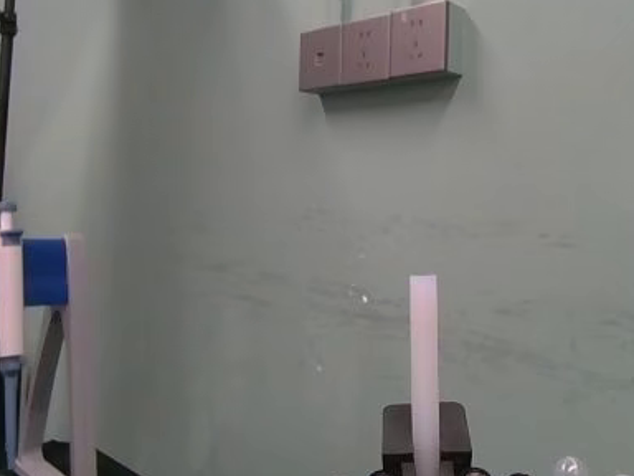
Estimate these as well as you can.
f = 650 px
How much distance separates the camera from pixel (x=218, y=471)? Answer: 1140 millimeters
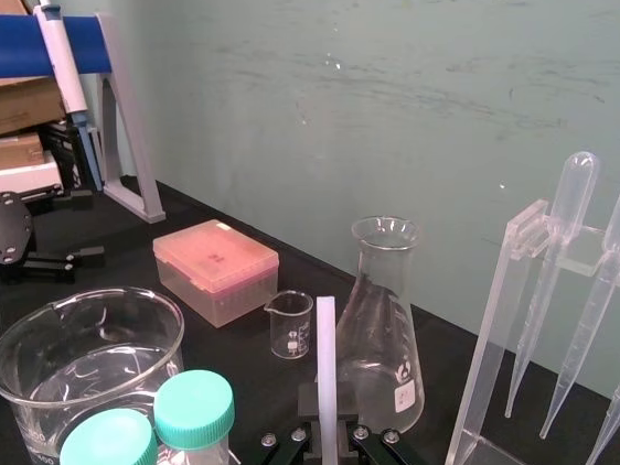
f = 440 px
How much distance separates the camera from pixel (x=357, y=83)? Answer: 739 millimeters
